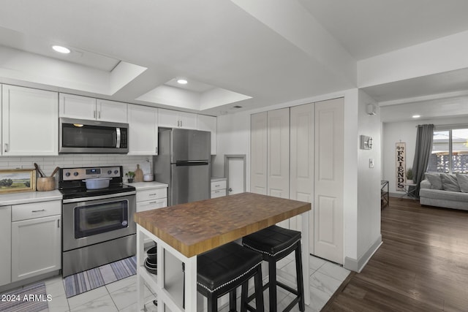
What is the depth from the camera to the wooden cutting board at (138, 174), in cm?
367.6
